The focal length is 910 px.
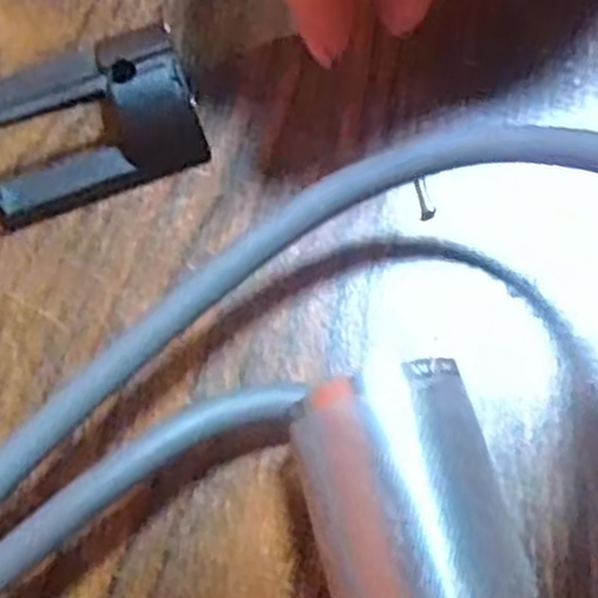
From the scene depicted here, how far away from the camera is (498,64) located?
0.611 feet

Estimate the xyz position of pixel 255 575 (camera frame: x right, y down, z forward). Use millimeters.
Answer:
(-8, 48, 160)

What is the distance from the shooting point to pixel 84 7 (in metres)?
0.195

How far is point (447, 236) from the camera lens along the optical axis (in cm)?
17.5

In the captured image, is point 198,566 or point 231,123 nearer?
point 198,566

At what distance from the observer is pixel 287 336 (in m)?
0.172

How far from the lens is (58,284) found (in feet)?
0.581

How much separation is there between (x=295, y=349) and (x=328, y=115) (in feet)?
0.159

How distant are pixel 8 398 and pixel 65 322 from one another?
17 mm

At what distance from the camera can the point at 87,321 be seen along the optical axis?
175mm

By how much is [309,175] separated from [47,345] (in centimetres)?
6.0

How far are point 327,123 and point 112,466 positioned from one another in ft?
0.259

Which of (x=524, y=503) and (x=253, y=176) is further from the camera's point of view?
(x=253, y=176)

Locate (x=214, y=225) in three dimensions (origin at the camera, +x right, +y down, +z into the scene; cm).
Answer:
(-1.7, -1.4, 17.9)

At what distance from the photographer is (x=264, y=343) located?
0.172 m

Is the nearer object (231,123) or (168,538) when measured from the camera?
(168,538)

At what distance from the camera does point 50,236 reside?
7.08 inches

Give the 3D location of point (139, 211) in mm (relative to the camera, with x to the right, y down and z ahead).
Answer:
(-31, -17, 181)

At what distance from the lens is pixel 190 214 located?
0.590ft

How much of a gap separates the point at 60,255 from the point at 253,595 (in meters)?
0.074
